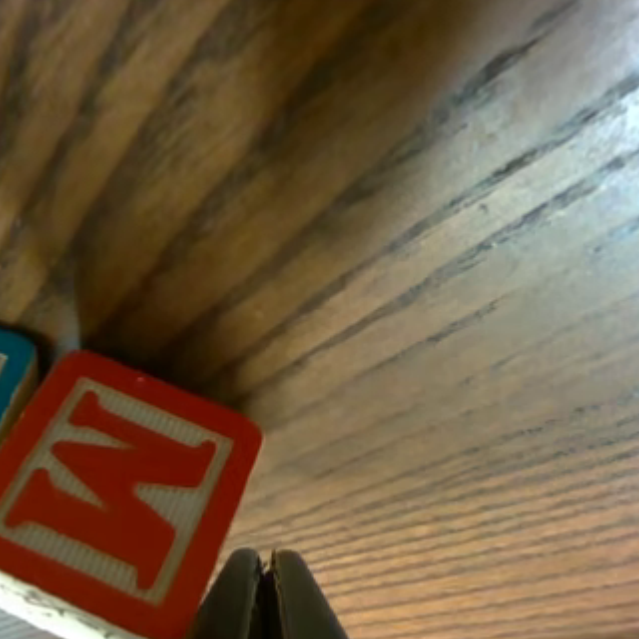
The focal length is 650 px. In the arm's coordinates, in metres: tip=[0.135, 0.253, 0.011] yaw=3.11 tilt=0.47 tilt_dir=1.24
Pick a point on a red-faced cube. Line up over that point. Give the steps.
Red-faced cube: pixel (98, 506)
Going straight down, the gripper lands at: (278, 458)
Error right in the picture ≈ -0.020 m
Error up in the picture ≈ 0.020 m, ignoring height (the point only appears below the landing spot because of the viewpoint)
Picture right, in the arm's axes = (cos(yaw), sin(yaw)) = (cos(3.11), sin(3.11)) = (-1.000, 0.032)
Picture up, in the arm's axes = (-sin(yaw), cos(yaw)) = (-0.032, -1.000)
Move = error right × picture right + error up × picture up = -0.020 × (-1.000, 0.032) + 0.020 × (-0.032, -1.000) = (0.019, -0.021) m
Goal = tip + move = (0.135, 0.253) + (0.019, -0.021) = (0.154, 0.232) m
Length of the move = √(0.019² + (-0.021)²) = 0.028 m
Already lined up (within 0.02 m)? 0.028 ≥ 0.02, so no
